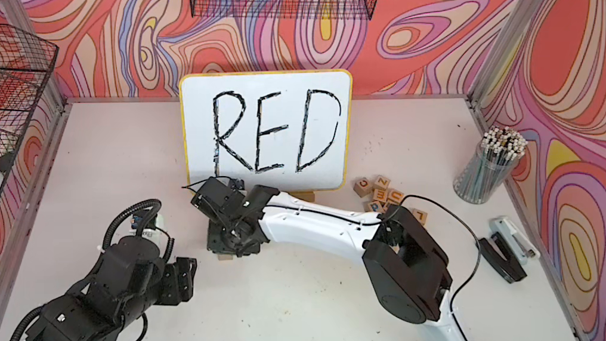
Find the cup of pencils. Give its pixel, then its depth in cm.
(501, 148), 88.7 cm
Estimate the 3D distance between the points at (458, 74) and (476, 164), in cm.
36.9
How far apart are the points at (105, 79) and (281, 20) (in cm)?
51.1
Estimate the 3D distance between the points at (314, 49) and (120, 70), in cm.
52.5
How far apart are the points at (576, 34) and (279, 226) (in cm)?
73.1
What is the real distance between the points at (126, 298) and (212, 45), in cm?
73.1
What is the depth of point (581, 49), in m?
0.87
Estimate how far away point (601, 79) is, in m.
0.82
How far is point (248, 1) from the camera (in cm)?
104.9
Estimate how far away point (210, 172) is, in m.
0.94
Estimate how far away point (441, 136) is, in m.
1.14
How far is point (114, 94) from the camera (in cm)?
124.8
